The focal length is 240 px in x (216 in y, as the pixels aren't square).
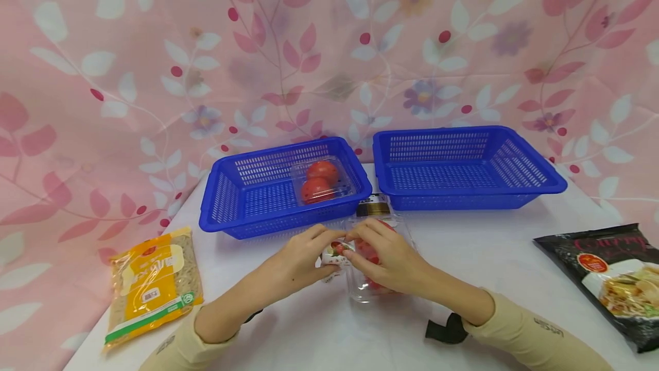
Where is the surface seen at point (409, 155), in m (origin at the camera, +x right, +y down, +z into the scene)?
(0.221, -0.095, 0.683)

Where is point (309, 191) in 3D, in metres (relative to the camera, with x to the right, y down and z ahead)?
(-0.049, 0.014, 0.525)

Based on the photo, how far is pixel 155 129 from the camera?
52.1 centimetres

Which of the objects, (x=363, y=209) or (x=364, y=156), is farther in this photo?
(x=364, y=156)

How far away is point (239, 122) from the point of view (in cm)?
65.9

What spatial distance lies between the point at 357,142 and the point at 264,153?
0.266 metres

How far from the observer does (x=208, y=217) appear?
1.562 ft

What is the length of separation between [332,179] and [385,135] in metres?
0.205

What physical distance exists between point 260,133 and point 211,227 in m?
0.344

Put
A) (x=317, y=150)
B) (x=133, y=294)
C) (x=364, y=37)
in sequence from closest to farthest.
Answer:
(x=133, y=294) < (x=364, y=37) < (x=317, y=150)

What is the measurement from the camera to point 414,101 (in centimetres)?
60.1

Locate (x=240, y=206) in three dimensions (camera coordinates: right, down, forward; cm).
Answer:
(-23.4, 6.0, 61.4)

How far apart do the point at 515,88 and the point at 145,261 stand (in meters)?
0.918

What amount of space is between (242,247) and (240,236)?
37 millimetres

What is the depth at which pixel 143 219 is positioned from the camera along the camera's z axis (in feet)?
1.793

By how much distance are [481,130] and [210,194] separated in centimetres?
68.4

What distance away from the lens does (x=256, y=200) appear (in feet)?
2.090

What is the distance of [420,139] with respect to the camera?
0.644 m

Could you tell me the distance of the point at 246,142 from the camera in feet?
2.324

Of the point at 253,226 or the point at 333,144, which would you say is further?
the point at 333,144

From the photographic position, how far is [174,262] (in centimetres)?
48.1

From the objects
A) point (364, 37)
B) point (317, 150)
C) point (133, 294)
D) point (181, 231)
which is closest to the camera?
point (133, 294)

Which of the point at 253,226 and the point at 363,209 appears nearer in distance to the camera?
the point at 253,226
